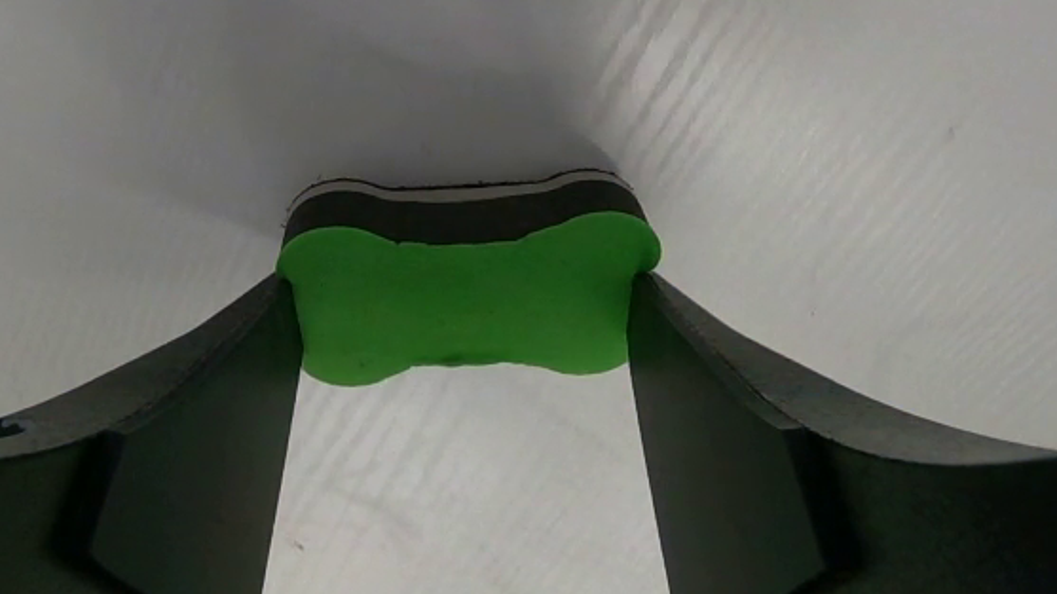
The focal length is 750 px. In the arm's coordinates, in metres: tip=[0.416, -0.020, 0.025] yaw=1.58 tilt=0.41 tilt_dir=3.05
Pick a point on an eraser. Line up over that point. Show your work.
Eraser: at (467, 298)
Going straight down, the gripper lands at: (466, 285)
Gap right in the image ~ 0.000 m
Gap up in the image ~ 0.002 m
Image right, in the arm's axes = (cos(yaw), sin(yaw)) = (cos(1.58), sin(1.58)) = (-0.009, 1.000)
Image up, in the arm's axes = (-sin(yaw), cos(yaw)) = (-1.000, -0.009)
Move = gap right * image right + gap up * image up = 0.000 * (-0.009, 1.000) + 0.002 * (-1.000, -0.009) = (-0.002, 0.000) m
New position = tip + move = (0.416, -0.020) + (-0.002, 0.000) = (0.414, -0.020) m
Distance to move = sqrt((-0.002)**2 + 0.000**2) = 0.002 m
Lined up already (within 0.02 m)? 0.002 < 0.02, so yes
